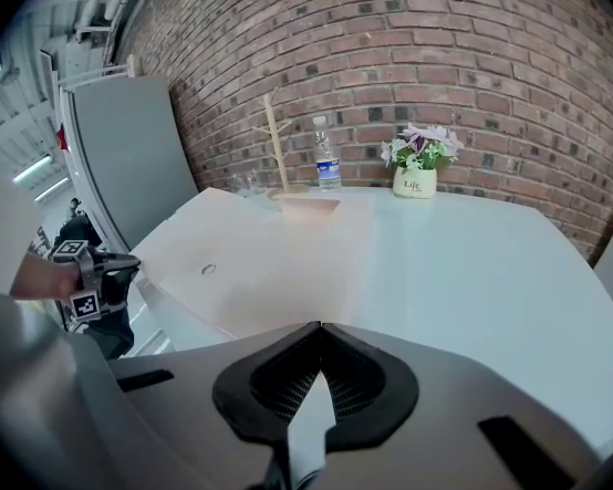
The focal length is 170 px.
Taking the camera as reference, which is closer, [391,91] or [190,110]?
[391,91]

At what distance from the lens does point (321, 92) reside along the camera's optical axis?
41.1cm

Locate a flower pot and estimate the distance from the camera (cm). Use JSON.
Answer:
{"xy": [416, 166], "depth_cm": 33.4}

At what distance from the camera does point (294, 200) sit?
39.0 cm

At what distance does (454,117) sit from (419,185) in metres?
0.238

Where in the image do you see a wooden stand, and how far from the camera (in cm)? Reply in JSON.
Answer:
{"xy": [277, 143], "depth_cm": 49.7}

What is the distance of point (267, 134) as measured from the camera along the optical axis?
58.1cm

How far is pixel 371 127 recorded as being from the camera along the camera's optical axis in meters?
0.418

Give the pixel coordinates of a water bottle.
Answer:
(329,159)

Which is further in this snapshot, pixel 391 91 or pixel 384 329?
pixel 391 91

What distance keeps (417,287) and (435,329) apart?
62 mm

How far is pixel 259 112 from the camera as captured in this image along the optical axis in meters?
0.534

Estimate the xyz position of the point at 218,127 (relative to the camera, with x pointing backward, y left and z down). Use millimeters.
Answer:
(-652, 430, -552)

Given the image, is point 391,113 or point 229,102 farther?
point 229,102

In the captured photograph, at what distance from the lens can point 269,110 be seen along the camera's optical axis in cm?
43.4

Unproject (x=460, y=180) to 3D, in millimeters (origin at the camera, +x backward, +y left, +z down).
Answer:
(-373, -476, -199)

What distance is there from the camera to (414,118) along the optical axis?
13.63 inches

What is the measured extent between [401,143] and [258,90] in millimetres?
552

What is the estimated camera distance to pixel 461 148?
32.3 cm

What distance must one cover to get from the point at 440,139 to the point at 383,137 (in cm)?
18.4
